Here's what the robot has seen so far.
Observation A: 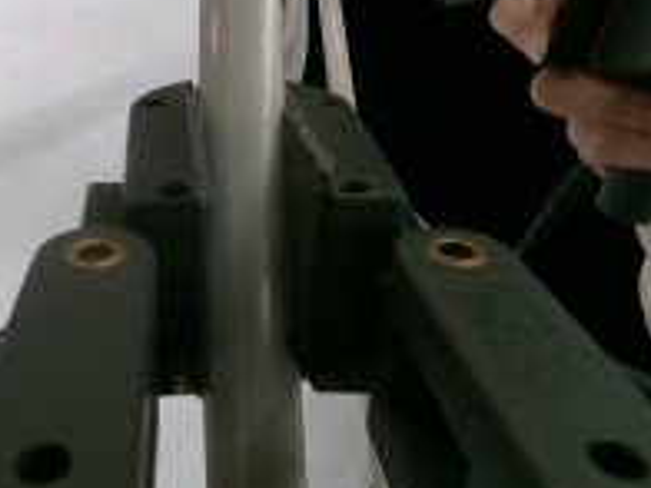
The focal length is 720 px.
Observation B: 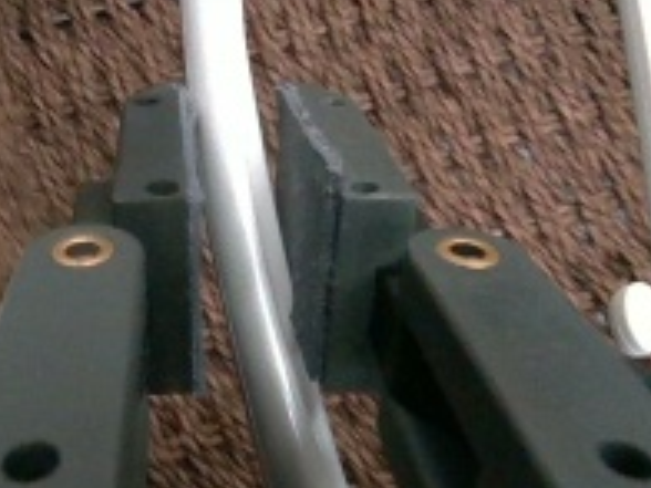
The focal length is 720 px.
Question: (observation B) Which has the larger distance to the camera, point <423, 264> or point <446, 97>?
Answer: Point <446, 97> is farther.

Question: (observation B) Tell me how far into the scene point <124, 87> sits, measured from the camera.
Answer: 21.0 cm or so.

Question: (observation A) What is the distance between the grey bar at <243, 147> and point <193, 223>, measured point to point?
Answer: ~2.1 cm

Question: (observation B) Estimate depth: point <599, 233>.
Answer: Depth: 23.3 cm.

